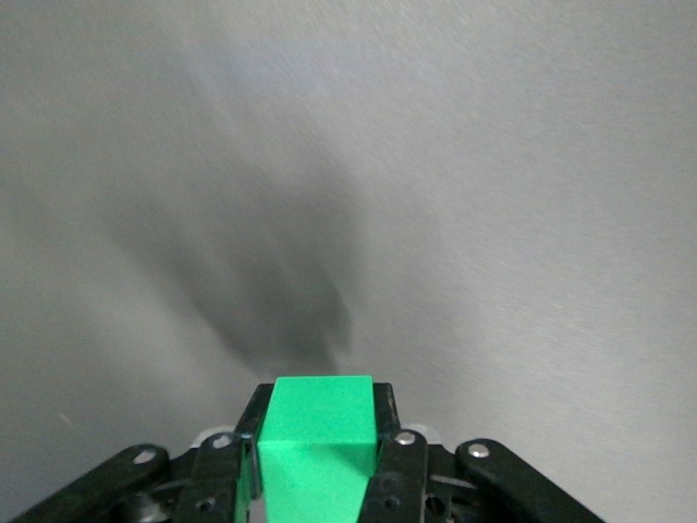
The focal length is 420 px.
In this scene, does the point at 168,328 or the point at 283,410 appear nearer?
the point at 283,410

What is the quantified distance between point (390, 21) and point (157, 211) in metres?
0.111

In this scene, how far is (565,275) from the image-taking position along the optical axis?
0.562ft

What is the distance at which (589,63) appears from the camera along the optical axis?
5.75 inches

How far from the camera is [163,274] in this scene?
0.170 metres

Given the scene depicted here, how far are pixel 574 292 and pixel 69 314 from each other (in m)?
0.212

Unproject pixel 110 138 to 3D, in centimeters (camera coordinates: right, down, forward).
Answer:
(-9.0, -4.7, 15.5)

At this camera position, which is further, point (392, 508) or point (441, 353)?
point (441, 353)

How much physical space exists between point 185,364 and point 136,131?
0.316 ft

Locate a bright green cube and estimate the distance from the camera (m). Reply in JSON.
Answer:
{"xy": [319, 449], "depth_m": 0.121}

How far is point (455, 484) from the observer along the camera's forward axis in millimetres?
105

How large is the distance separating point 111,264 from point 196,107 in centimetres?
7.2

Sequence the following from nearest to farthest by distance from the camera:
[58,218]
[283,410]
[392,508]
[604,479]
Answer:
[392,508], [283,410], [58,218], [604,479]

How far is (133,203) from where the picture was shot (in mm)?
162

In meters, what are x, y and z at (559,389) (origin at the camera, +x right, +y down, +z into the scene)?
(0.093, 0.055, 0.189)

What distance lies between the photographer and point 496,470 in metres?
0.101

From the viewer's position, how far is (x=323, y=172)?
15.8cm

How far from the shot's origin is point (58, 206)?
16.3cm
